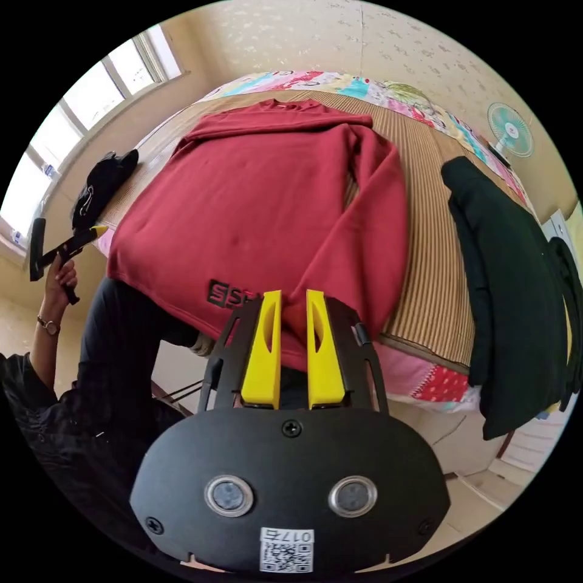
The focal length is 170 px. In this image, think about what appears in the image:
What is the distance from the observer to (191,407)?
3.187ft
